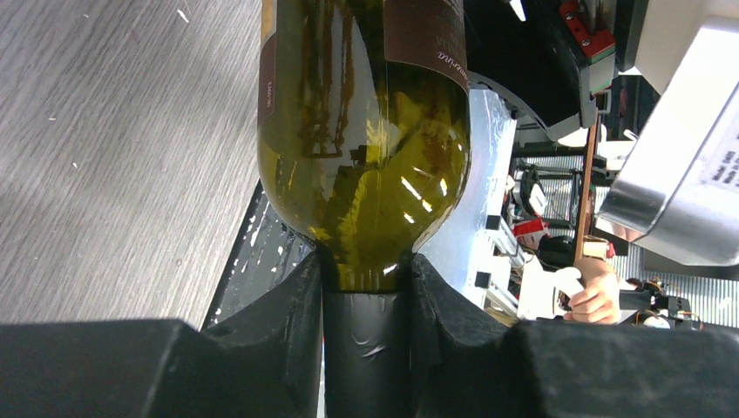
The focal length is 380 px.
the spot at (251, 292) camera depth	0.29 m
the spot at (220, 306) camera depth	0.27 m
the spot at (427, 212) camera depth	0.11 m
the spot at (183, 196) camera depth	0.24 m
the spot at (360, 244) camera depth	0.11 m
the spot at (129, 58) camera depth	0.21 m
